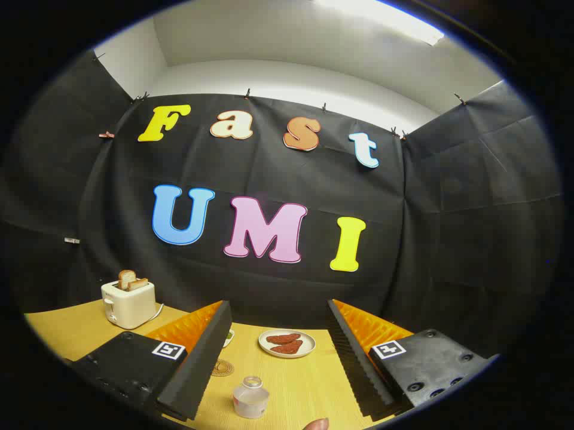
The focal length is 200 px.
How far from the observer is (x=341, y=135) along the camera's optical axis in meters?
1.00

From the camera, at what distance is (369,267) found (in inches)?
33.92

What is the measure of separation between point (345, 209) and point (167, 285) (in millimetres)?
928

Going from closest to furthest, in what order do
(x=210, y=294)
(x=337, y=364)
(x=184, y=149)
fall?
(x=337, y=364), (x=210, y=294), (x=184, y=149)

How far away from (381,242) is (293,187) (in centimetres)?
53.6

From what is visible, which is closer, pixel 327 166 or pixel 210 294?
pixel 210 294

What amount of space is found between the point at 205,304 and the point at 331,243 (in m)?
0.65

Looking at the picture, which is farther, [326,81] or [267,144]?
[326,81]

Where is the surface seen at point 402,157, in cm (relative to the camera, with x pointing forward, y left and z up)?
(103.7, -73.0, 42.5)

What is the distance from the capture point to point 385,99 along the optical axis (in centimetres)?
141.1

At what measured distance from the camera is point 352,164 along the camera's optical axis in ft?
3.17

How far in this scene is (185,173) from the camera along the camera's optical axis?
0.83 m

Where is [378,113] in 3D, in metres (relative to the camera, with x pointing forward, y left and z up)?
(1.298, -0.767, 0.985)

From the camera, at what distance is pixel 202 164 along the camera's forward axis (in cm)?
85.5

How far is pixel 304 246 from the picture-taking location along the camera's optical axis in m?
0.84

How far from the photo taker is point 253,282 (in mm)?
780

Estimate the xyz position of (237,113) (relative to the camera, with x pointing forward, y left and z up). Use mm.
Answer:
(945, 276, 660)

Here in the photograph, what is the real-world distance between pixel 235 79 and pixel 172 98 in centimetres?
57.7

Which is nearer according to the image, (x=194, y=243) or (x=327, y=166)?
(x=194, y=243)

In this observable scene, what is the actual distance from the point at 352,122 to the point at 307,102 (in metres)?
0.37

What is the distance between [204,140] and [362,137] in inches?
34.67

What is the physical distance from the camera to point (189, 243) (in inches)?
30.49

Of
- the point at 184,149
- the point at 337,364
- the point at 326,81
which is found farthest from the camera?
the point at 326,81
